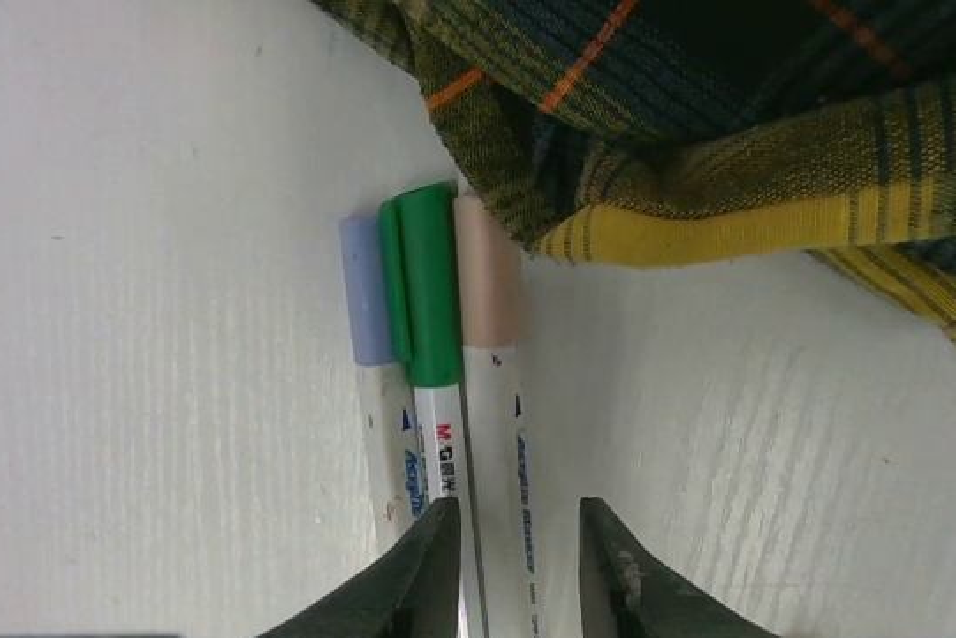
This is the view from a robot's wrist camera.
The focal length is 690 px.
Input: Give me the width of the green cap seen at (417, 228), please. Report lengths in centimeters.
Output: Somewhere near 1.4 centimeters.
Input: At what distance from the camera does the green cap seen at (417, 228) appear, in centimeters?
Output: Approximately 13.8 centimeters.
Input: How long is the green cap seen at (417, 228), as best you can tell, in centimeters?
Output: It's about 4.0 centimeters long.
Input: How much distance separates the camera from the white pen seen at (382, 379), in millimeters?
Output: Approximately 147 millimeters.
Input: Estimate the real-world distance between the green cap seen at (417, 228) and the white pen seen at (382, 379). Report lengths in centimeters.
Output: Just about 3.2 centimeters.
